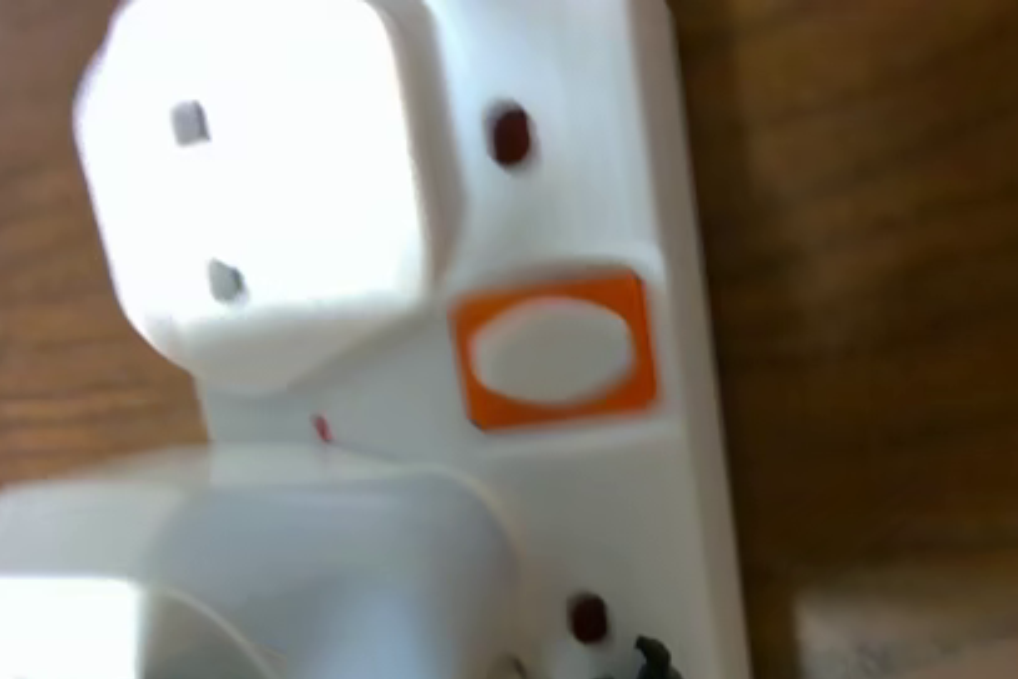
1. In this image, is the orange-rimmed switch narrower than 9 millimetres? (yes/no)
no
